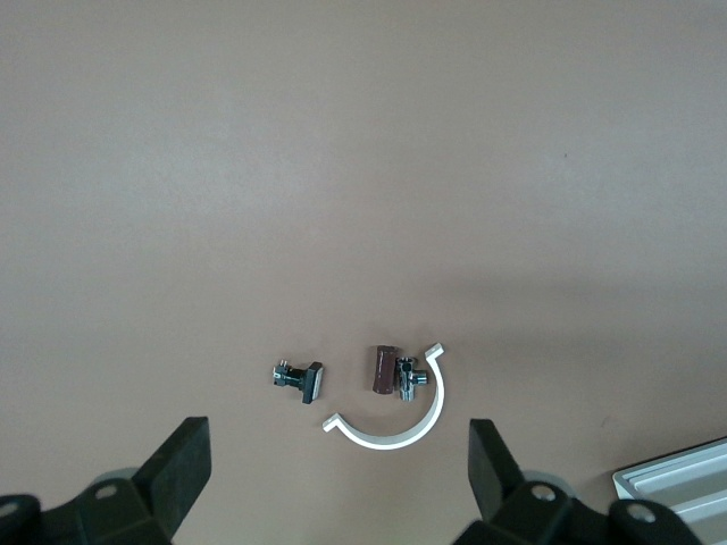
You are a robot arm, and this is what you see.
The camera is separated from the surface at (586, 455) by 0.638 metres.
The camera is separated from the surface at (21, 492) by 0.628 metres.
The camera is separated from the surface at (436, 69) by 0.567 metres.
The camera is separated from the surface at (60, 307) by 0.597 metres.
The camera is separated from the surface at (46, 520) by 0.105 metres.
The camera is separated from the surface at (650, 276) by 0.607 metres.
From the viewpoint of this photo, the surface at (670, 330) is 0.618 metres away.
